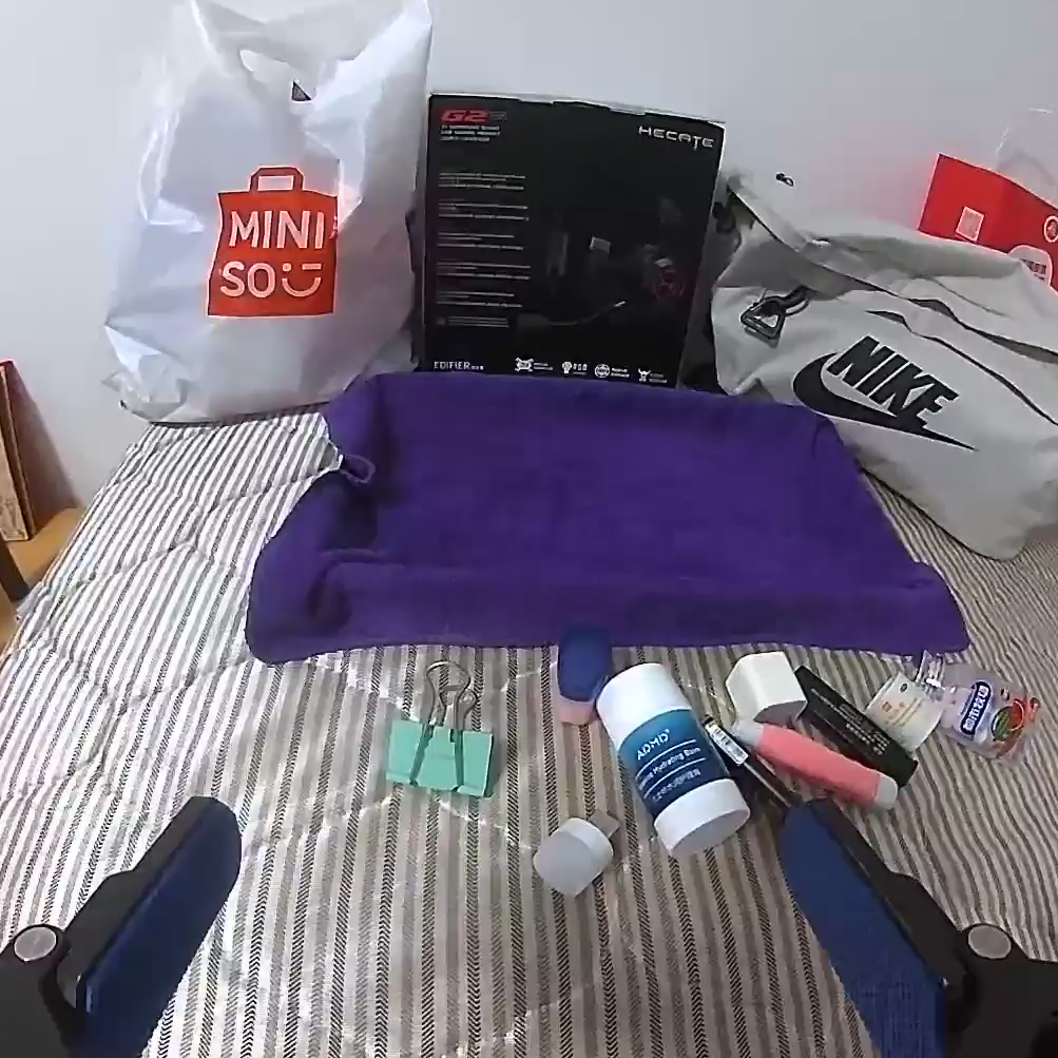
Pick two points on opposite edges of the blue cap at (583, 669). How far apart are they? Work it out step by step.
Real size ~ 3.2 cm
Edge pixels: (583, 627), (583, 701)
Size in the image = 701 - 627 = 74 px
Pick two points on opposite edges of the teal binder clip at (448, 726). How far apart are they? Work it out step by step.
Real size ~ 3.7 cm
Edge pixels: (402, 719), (490, 734)
Size in the image = sqrt((490 - 402)**2 + (734 - 719)**2) = 89 px
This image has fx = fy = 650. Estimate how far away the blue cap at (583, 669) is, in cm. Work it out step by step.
Depth = focal length * real size / size in the image = 650 * 3.2 / 74 = 28.1 cm
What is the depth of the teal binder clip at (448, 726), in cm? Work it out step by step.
Depth = focal length * real size / size in the image = 650 * 3.7 / 89 = 27.0 cm
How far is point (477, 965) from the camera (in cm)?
20.5
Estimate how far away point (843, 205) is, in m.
0.438
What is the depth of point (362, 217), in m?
0.349
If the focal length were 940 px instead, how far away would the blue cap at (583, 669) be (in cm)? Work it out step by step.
Depth = focal length * real size / size in the image = 940 * 3.2 / 74 = 40.6 cm
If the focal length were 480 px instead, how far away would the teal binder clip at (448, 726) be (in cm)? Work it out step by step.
Depth = focal length * real size / size in the image = 480 * 3.7 / 89 = 20.0 cm
